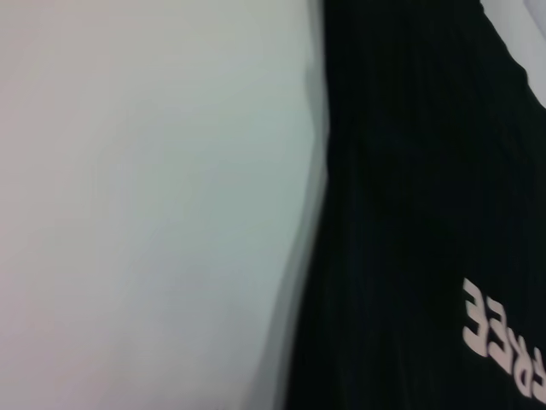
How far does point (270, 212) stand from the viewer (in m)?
0.24

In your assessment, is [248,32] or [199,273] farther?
[248,32]

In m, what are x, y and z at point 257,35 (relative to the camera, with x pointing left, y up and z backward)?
(0.005, 0.093, -0.280)

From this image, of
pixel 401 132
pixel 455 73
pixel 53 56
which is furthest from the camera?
pixel 455 73

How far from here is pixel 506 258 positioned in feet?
1.50

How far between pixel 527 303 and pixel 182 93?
0.38 metres

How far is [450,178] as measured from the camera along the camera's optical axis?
411mm

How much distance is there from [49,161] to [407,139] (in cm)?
25.9

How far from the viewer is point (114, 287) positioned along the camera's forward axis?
170 mm

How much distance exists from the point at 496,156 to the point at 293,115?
12.75 inches

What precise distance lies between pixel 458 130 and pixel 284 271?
0.29 meters

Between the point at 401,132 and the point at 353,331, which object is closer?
the point at 353,331

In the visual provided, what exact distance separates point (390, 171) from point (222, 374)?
0.602 ft

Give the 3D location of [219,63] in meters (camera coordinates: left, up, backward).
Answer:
(0.023, 0.069, -0.248)

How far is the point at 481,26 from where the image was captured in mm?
630

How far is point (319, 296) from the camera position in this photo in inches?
9.49

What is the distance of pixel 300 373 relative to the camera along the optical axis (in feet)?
0.72

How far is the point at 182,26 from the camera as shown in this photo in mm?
236

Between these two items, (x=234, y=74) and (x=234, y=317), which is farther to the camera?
(x=234, y=74)

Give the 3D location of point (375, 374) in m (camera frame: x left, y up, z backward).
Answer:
(-0.052, -0.080, -0.251)

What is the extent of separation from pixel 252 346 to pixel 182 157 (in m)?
0.08

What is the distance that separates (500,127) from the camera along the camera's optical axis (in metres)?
0.56

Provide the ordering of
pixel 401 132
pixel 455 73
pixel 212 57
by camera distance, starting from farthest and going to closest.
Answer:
pixel 455 73, pixel 401 132, pixel 212 57
